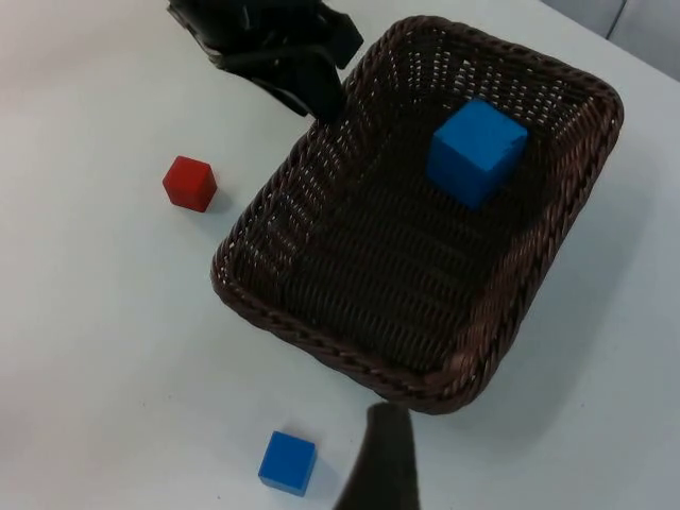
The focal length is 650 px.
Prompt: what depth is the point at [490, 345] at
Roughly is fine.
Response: The point at [490, 345] has a depth from the camera of 0.39 metres.

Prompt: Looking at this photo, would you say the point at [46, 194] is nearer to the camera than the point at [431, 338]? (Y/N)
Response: N

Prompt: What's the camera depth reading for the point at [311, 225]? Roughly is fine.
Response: The z-distance from the camera to the point at [311, 225] is 0.49 metres.

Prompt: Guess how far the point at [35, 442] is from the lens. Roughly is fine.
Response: Looking through the camera, the point at [35, 442] is about 0.44 metres away.

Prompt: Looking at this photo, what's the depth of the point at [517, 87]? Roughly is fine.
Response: Looking through the camera, the point at [517, 87] is about 0.51 metres away.

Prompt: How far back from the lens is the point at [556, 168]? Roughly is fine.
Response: The camera is separated from the point at [556, 168] by 0.51 metres.

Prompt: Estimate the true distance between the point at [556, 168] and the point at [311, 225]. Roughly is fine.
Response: The point at [311, 225] lies at a distance from the point at [556, 168] of about 0.20 metres.

